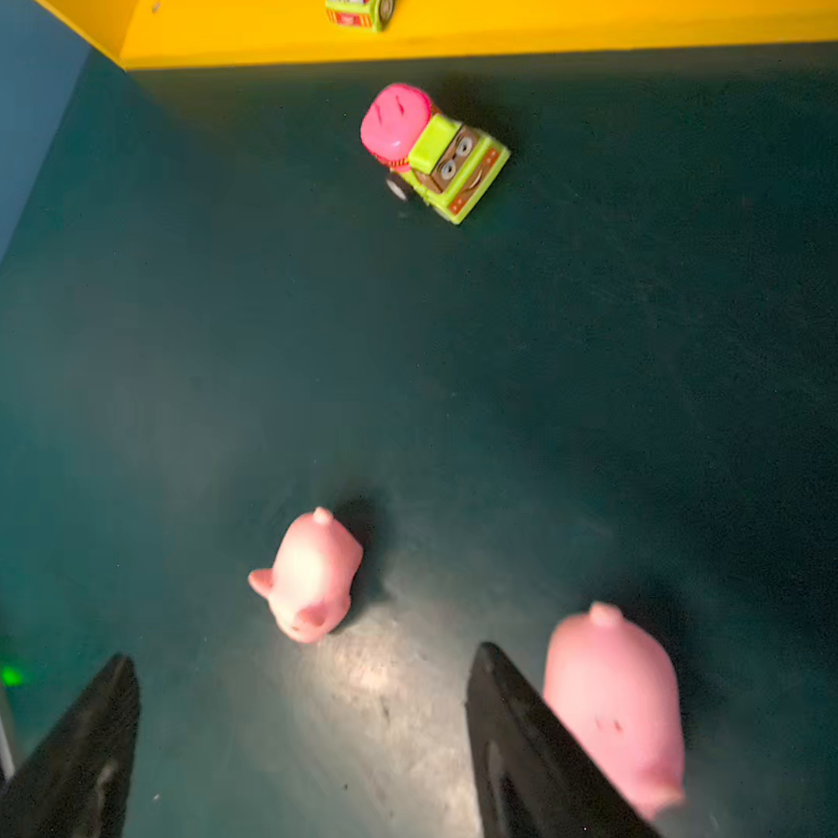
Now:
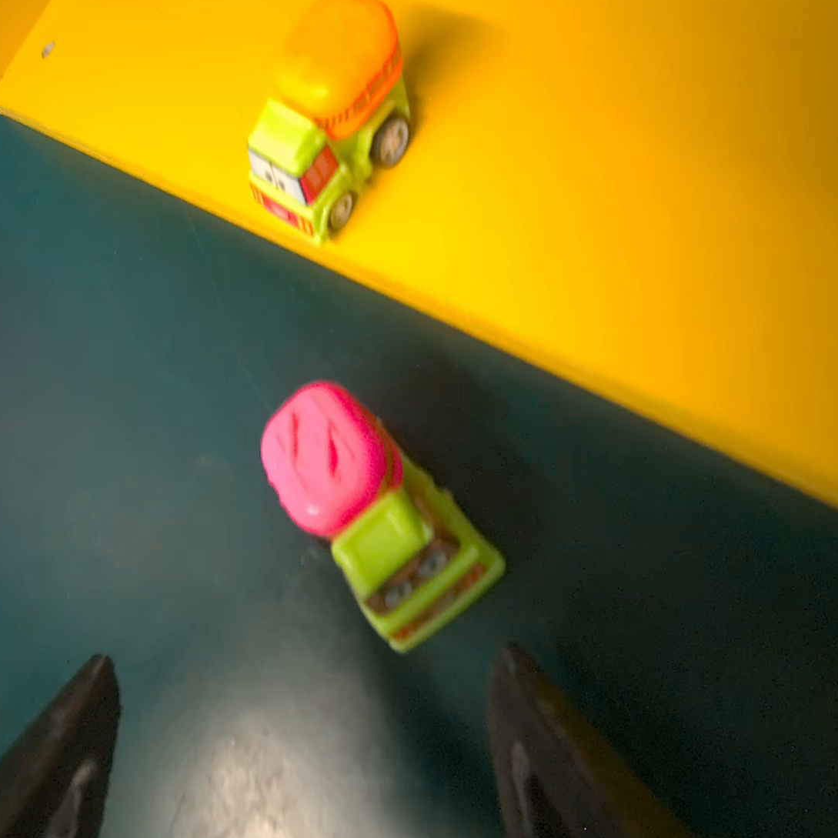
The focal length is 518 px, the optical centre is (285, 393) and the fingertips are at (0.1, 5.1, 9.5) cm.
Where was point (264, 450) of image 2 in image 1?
[363, 132]
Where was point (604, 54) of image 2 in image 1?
out of view
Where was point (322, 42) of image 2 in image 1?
out of view
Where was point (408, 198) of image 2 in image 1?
out of view
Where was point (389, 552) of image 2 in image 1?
[438, 142]
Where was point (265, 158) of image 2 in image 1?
out of view
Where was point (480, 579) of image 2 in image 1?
[496, 160]
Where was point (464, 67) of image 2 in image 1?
out of view
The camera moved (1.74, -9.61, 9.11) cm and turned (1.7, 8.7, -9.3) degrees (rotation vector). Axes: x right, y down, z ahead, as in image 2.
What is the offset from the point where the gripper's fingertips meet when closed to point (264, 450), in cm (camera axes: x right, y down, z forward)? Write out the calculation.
In image 1: (363, 132)
Lens distortion: small, but non-square pixels can throw off triangulation
Depth ~ 10.7 cm
Right of the camera = (x - centre x) * depth / focal length = (264 - 285) * 10.7 / 518 = -0.4 cm
Down from the camera = (y - centre y) * depth / focal length = (450 - 393) * 10.7 / 518 = 1.2 cm
Offset = (right, down, depth) - fingertips = (-0.4, 1.2, 10.7) - (0.1, 5.1, 9.5) = (-0.5, -3.9, 1.2) cm
Is that point where the fingertips would close? no
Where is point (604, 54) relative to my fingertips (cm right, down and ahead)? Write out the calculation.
In image 1: out of view, so can't triangulate
Depth ~ 12.8 cm
Right of the camera ~ 7.9 cm
Down from the camera ~ -7.8 cm
Offset = (right, down, depth) - fingertips = (7.9, -7.8, 12.8) - (0.1, 5.1, 9.5) = (7.8, -12.9, 3.3) cm
Is that point where the fingertips would close? no
